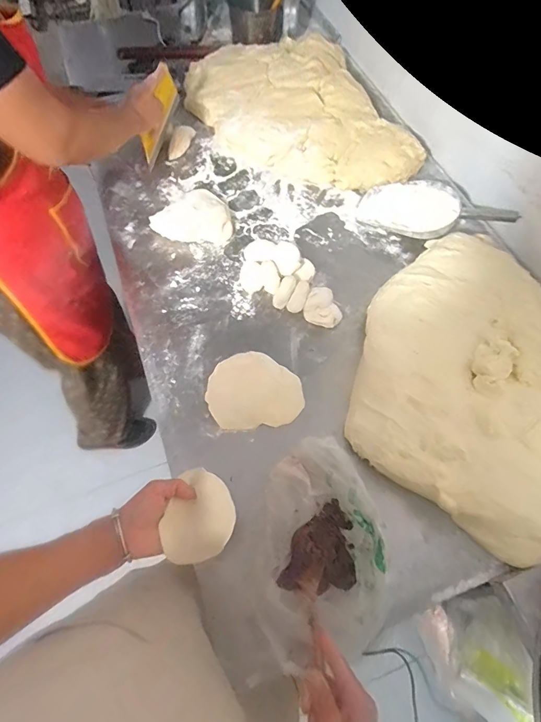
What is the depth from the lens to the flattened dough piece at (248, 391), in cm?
69.2
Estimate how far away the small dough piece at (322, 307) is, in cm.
75.4
